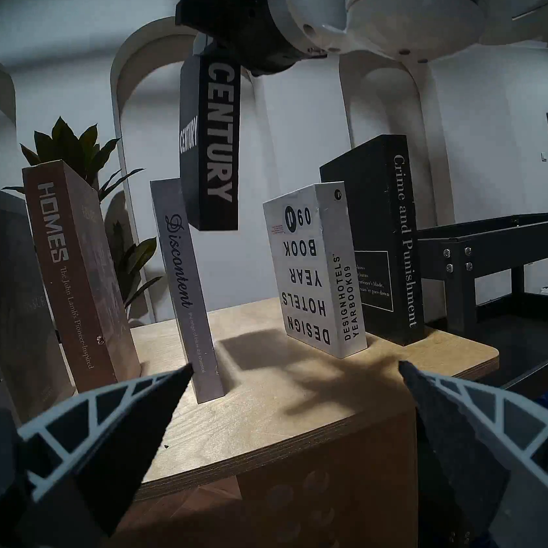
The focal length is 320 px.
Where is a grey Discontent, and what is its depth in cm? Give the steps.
Pixel: (185, 288)
Edges: (160, 180), (213, 399)
Size in the image = sqrt((213 - 160)**2 + (399 - 180)**2) = 225 px
Actual size ~ 23.9 cm
Depth = focal length * actual size / size in the image = 320 * 23.9 / 225 = 34.0 cm
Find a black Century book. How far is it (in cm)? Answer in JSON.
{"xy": [212, 145], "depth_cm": 34.1}
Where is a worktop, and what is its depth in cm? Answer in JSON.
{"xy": [298, 416], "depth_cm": 28.9}
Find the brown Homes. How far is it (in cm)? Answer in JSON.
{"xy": [60, 253], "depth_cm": 27.4}
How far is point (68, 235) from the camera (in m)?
0.276
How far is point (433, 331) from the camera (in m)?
0.444
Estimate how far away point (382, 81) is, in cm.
213.7
